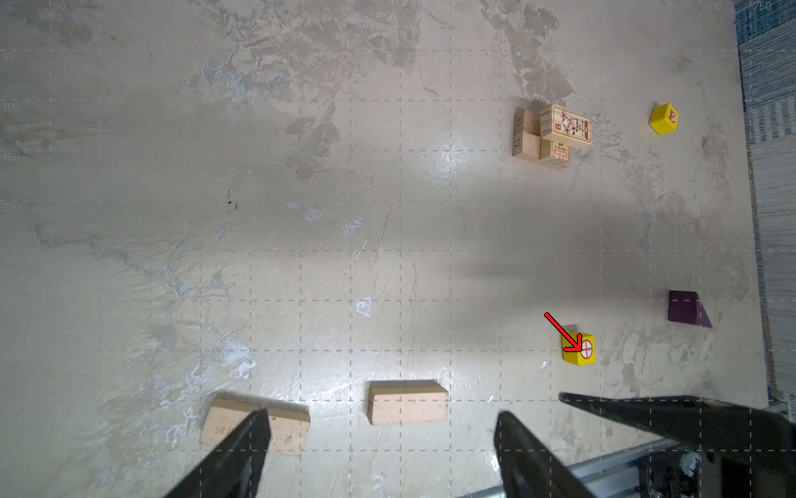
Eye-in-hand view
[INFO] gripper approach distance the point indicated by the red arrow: 167mm
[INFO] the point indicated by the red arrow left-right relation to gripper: right
